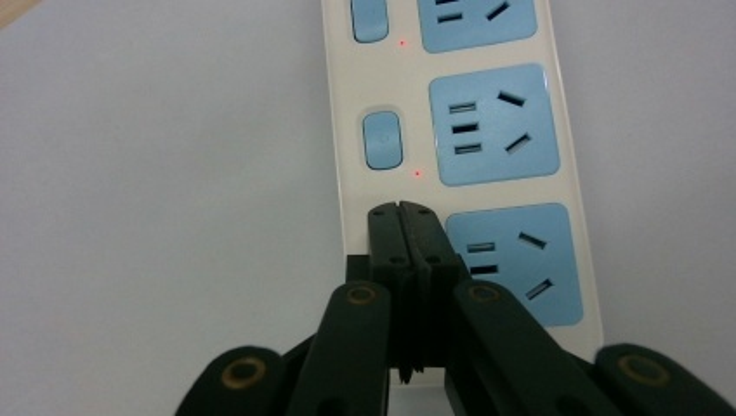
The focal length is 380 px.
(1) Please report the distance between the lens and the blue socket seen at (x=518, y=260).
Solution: 0.107m
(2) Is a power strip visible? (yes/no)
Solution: Yes
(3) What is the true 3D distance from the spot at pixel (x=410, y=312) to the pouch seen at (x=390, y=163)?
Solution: No pouch in view
